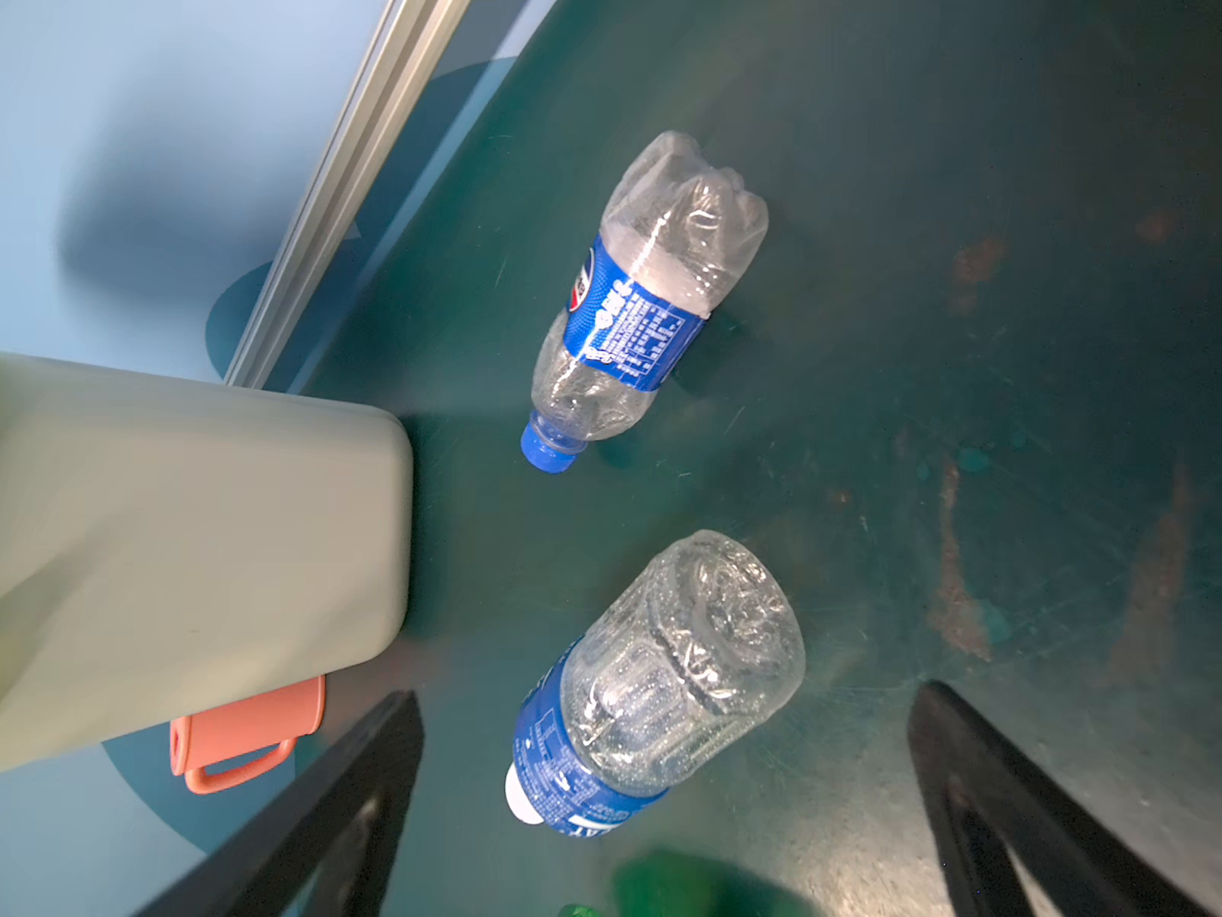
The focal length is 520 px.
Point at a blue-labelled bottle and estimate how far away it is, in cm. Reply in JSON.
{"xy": [684, 227], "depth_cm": 19.0}
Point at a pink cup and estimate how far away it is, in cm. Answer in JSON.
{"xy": [242, 727], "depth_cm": 51.9}
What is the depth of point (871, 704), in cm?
17.8
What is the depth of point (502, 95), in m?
0.391
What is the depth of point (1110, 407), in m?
0.141
